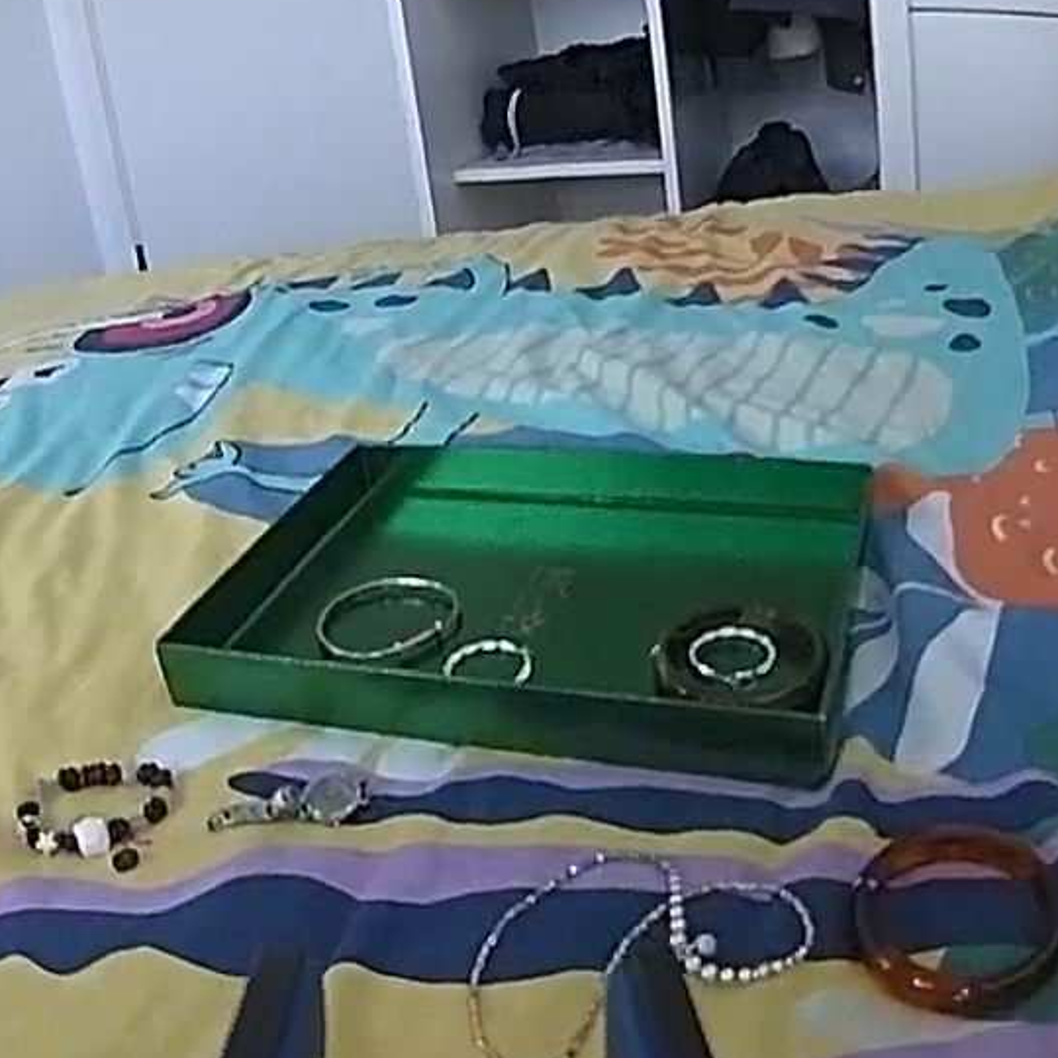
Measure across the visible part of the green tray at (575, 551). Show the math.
Actual size: about 30.8 cm
Opposite edges: (244, 555), (849, 628)
Apparent size = sqrt((849 - 244)^2 + (628 - 555)^2) = 609 px
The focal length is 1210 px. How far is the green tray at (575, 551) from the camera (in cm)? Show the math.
Distance = focal length * actual size / apparent size = 1210 * 30.8 / 609 = 61.2 cm
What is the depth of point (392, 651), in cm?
56.1
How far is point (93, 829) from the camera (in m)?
0.481
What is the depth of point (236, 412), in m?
0.888
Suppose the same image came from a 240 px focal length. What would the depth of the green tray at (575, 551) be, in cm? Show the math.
Distance = focal length * actual size / apparent size = 240 * 30.8 / 609 = 12.1 cm
